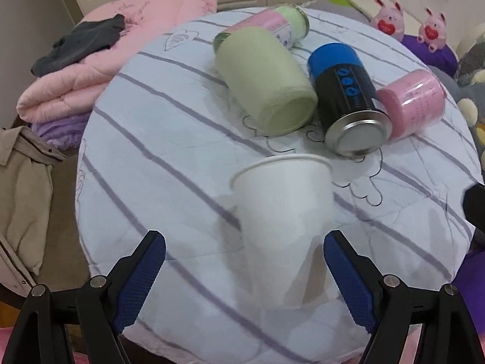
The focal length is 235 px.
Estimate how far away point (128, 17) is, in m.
0.865
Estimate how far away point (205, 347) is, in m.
0.143
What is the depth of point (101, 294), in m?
0.061
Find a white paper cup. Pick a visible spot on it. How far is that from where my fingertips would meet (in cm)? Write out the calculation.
Where the fingertips would meet: at (242, 231), depth ≈ 13.1 cm
White paper cup: at (284, 221), depth ≈ 12.7 cm
Ahead = object depth - fingertip depth = 12.7 - 13.1 = -0.4 cm
Right of the fingertips ≈ 2.3 cm
Down from the fingertips ≈ -0.7 cm
Distance = √(ahead² + right² + down²) = √((-0.4)² + 2.3² + (-0.7)²) = 2.4 cm
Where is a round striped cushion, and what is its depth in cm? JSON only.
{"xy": [156, 186], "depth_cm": 21.1}
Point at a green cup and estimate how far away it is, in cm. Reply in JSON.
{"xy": [266, 93], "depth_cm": 19.1}
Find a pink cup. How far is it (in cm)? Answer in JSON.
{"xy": [413, 103], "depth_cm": 17.4}
